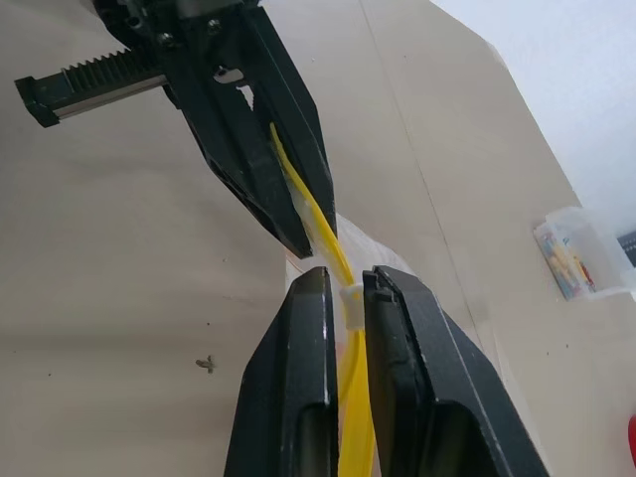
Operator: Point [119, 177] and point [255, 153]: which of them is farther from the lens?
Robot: Point [119, 177] is the more distant one.
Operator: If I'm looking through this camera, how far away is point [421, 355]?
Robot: Its depth is about 63 mm.
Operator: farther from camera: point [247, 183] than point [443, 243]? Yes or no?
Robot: no
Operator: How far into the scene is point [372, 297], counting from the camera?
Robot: It's roughly 80 mm from the lens.
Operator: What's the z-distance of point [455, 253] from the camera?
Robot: Depth: 337 mm.
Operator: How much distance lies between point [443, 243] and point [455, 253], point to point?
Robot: I get 14 mm.
